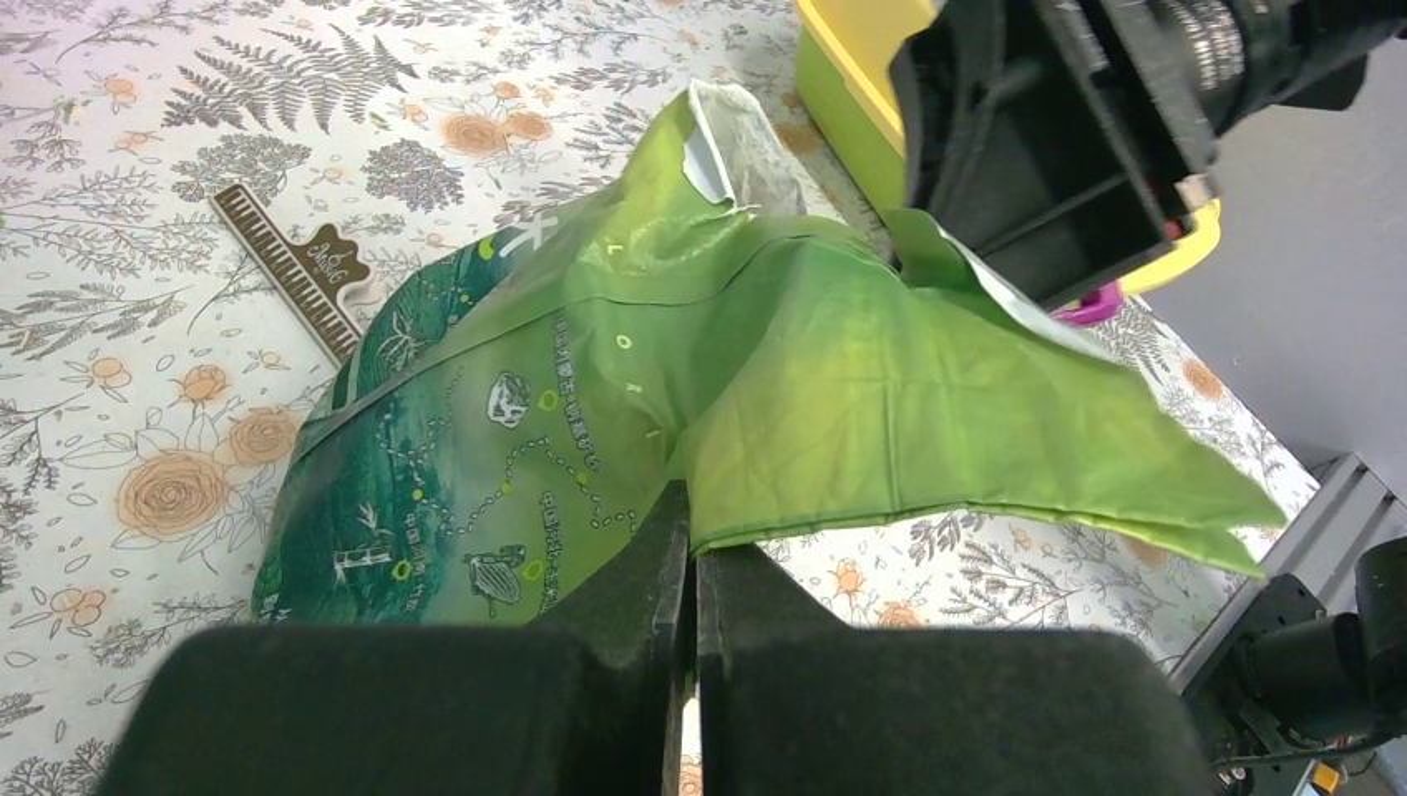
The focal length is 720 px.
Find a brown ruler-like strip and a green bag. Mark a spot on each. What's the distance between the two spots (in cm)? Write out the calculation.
Brown ruler-like strip: pixel (314, 269), depth: about 36.6 cm
Green bag: pixel (696, 344), depth: about 16.3 cm
Gap across the image: about 20.8 cm
Depth gap = 36.6 - 16.3 = 20.3 cm
Straight-line distance = sqrt(gap across the image^2 + depth gap^2) = sqrt(20.8^2 + 20.3^2) = 29.1 cm
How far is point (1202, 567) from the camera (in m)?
0.49
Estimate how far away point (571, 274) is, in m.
0.17
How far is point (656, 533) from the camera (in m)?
0.11
